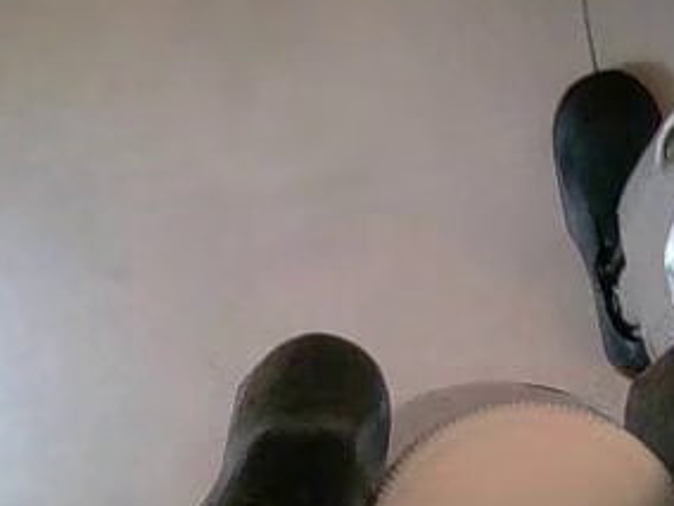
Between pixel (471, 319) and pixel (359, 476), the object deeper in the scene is pixel (471, 319).
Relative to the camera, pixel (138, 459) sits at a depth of 26 inches.
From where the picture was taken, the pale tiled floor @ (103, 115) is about 25 inches away.
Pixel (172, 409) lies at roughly 26 inches from the camera.
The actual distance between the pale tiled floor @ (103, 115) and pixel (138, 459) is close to 9 inches.
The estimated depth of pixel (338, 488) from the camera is 3 inches.
